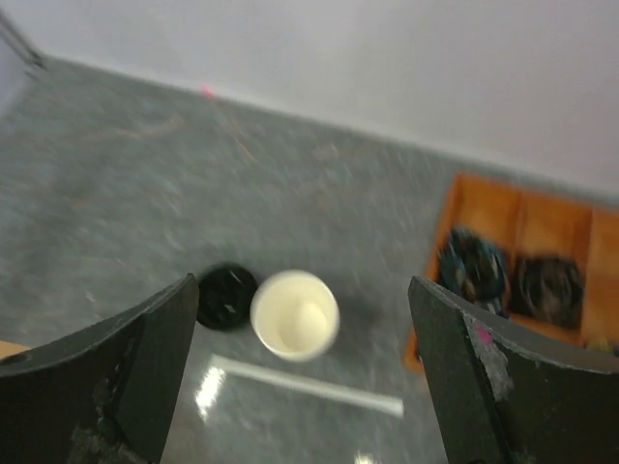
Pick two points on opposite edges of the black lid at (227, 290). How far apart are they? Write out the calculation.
True size ≈ 8.6 cm
Edges: (225, 330), (229, 263)
Size in the image = √((229 - 225)² + (330 - 263)²) = 67 px
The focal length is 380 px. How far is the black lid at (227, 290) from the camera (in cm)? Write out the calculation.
Distance = focal length × true size / size in the image = 380 × 8.6 / 67 = 48.8 cm
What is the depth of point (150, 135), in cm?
64.2
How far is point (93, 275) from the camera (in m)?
0.549
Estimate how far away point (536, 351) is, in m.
0.076
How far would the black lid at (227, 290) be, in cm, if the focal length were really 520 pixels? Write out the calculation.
Distance = focal length × true size / size in the image = 520 × 8.6 / 67 = 66.7 cm
